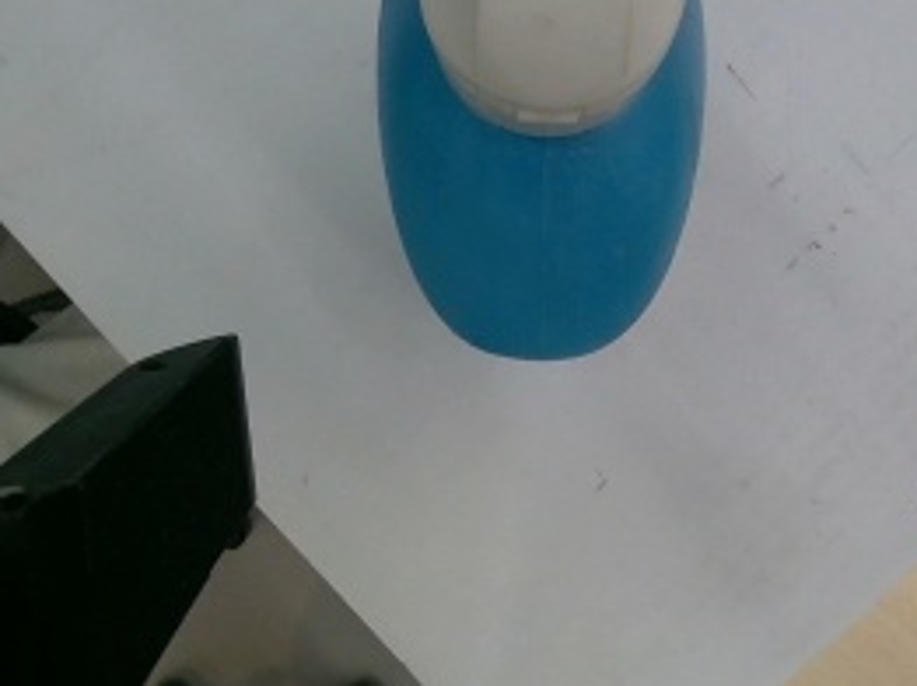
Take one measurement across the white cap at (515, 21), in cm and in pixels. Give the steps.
Real span: about 3.1 cm
Edges: (425, 21), (680, 21)
Span in pixels = 680 - 425 = 255 px
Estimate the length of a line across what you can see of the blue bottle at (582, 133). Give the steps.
Real span: about 5.0 cm
Edges: (383, 133), (698, 133)
Span in pixels = 698 - 383 = 315 px
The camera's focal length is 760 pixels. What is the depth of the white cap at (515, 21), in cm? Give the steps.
Distance from the camera = focal length * real span / span in pixels = 760 * 3.1 / 255 = 9.2 cm
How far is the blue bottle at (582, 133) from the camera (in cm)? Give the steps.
Distance from the camera = focal length * real span / span in pixels = 760 * 5.0 / 315 = 12.1 cm
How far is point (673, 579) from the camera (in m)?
0.285
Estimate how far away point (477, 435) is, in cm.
28.3
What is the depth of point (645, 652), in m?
0.285
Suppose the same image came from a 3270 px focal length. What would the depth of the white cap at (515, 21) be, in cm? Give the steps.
Distance from the camera = focal length * real span / span in pixels = 3270 * 3.1 / 255 = 39.8 cm
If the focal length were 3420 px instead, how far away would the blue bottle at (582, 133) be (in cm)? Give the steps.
Distance from the camera = focal length * real span / span in pixels = 3420 * 5.0 / 315 = 54.3 cm
